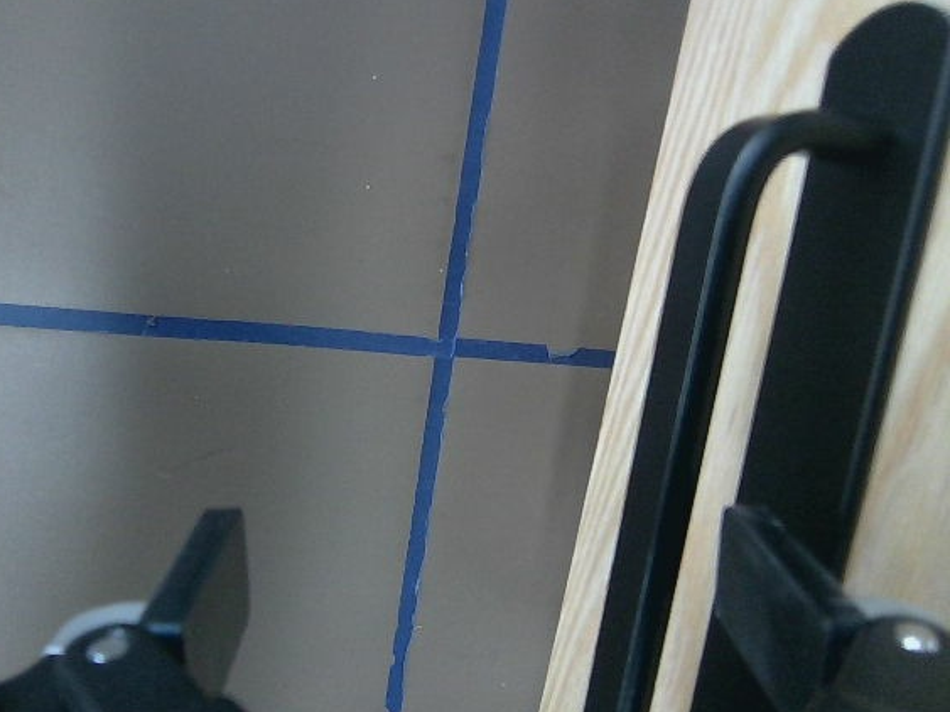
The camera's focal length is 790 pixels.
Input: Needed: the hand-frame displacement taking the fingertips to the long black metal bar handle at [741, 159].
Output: To get to the long black metal bar handle at [741, 159]: 40 mm right, 73 mm up and 16 mm back.
